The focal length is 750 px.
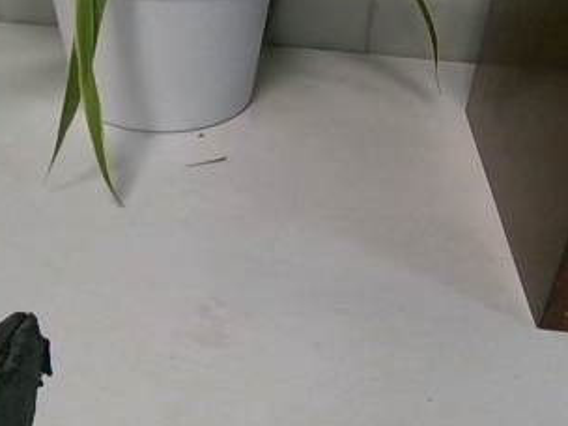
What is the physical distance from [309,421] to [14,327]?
26.9cm

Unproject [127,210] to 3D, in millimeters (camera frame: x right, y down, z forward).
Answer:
(-99, -2, 473)

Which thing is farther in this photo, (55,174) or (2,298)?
(55,174)

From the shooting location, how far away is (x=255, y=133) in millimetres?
566

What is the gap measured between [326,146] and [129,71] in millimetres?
152

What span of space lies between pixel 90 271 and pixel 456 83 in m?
0.378

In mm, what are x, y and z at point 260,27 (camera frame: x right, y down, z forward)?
(-18, -140, 561)

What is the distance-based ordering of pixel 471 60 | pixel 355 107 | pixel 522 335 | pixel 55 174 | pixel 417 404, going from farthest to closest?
1. pixel 471 60
2. pixel 355 107
3. pixel 55 174
4. pixel 522 335
5. pixel 417 404

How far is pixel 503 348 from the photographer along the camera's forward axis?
389 millimetres

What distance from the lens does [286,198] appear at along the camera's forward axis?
495 millimetres

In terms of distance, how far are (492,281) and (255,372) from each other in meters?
0.156

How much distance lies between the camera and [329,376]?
36.8 cm

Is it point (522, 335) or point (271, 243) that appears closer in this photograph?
point (522, 335)

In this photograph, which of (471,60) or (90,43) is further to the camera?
(471,60)

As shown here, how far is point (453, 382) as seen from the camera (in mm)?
368

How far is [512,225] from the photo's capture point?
45.9 cm

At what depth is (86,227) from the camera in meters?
0.456

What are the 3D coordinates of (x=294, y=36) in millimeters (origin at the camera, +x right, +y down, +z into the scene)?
(9, -162, 685)

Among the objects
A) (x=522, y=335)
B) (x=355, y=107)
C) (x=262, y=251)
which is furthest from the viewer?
(x=355, y=107)

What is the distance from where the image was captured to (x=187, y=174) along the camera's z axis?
0.513 meters

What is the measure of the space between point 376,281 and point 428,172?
0.435 feet

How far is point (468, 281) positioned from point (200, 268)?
154 mm

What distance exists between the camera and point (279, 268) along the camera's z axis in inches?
17.12
